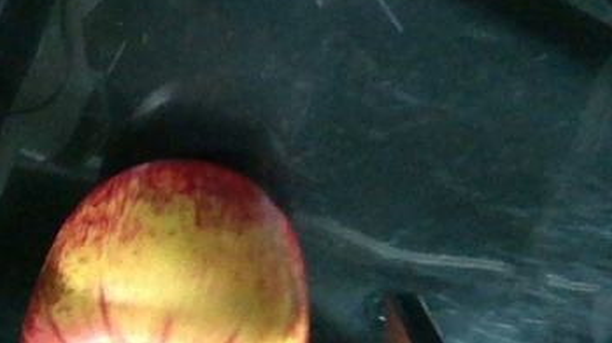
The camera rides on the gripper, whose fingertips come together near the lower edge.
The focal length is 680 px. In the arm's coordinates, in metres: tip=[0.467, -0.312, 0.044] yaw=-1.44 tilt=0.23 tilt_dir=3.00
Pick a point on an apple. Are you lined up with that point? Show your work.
Apple: pixel (165, 317)
Going straight down, the gripper lands at: (183, 328)
Error right in the image ≈ -0.002 m
Error up in the image ≈ 0.015 m
Image right, in the arm's axes = (cos(yaw), sin(yaw)) = (cos(-1.44), sin(-1.44)) = (0.130, -0.991)
Image up, in the arm's axes = (-sin(yaw), cos(yaw)) = (0.991, 0.130)
Move = error right · image right + error up · image up = -0.002 · (0.130, -0.991) + 0.015 · (0.991, 0.130) = (0.015, 0.004) m
New position = tip + move = (0.467, -0.312) + (0.015, 0.004) = (0.482, -0.308) m
Distance to move = √(0.015² + 0.004²) = 0.016 m
Lined up (within 0.02 m)? 0.016 < 0.02, so yes
